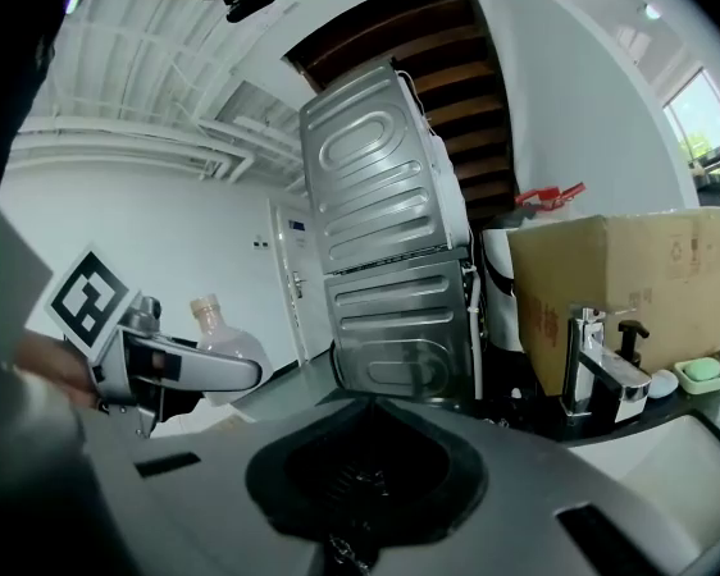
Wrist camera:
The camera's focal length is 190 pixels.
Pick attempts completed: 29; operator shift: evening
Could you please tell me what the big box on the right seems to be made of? Brown cardboard.
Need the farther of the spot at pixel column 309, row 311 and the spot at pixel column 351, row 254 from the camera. The spot at pixel column 309, row 311
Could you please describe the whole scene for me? This is a wide-angle view of a white-walled room with exposed pipes along the ceiling and a door in the background. Two metal-backed appliances are stacked in the middle, with a large cardboard box, a faucet and a sink to the right. On the left, a gripper with a black-and-white square marker is next to a pale bottle.
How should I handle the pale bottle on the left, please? Please grip it gently around the body and keep it upright in case there is something inside.
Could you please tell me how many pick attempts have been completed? 29 pick attempts.
